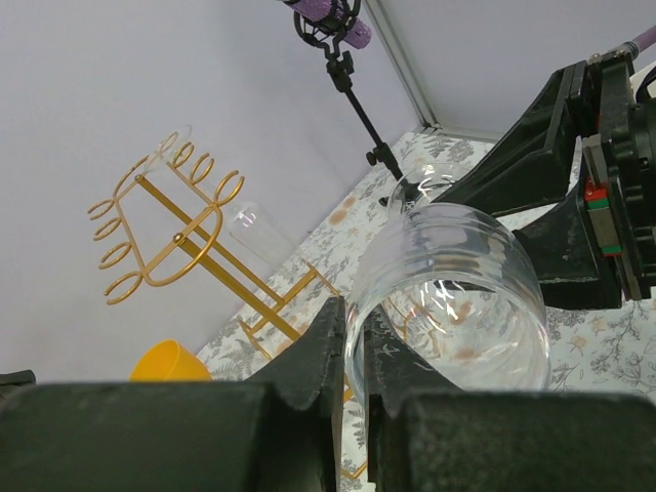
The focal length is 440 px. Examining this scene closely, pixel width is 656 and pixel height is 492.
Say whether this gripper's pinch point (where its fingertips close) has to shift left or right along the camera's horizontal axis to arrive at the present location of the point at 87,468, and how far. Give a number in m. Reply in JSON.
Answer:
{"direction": "left", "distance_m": 0.026}

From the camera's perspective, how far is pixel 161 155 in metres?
0.55

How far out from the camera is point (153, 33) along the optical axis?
65.2 cm

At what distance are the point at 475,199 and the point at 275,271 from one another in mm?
703

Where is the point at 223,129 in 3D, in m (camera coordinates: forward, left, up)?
(0.745, 0.170, 0.192)

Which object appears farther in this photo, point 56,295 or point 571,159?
point 56,295

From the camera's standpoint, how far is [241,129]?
760 mm

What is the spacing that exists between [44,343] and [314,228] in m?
0.49

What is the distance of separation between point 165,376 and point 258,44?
1.754 feet

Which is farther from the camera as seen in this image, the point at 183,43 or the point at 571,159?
the point at 183,43

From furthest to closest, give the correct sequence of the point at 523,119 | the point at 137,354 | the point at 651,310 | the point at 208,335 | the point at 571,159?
the point at 208,335
the point at 137,354
the point at 651,310
the point at 523,119
the point at 571,159

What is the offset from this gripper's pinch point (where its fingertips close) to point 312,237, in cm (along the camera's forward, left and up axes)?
(73.0, 3.8, 3.7)

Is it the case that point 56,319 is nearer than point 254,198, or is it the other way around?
point 56,319

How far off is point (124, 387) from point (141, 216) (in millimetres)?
738

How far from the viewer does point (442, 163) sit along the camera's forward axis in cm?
80.7

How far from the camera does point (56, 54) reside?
1.977ft

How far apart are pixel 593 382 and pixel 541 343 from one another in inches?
15.31

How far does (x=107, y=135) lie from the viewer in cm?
65.9

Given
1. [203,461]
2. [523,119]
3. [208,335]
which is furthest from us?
[208,335]

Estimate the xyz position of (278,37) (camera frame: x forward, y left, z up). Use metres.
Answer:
(0.748, 0.082, 0.350)

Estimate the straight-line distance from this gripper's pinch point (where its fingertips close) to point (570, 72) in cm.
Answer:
17.0

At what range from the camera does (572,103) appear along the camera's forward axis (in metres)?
0.19

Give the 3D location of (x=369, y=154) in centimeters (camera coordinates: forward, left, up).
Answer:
(65.0, -6.3, 13.5)

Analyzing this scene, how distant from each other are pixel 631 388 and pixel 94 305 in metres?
0.73

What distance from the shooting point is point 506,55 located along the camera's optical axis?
0.69 m

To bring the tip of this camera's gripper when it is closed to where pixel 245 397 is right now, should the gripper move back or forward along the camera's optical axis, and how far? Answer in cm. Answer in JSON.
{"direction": "back", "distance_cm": 11.5}

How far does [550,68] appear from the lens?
64.4cm
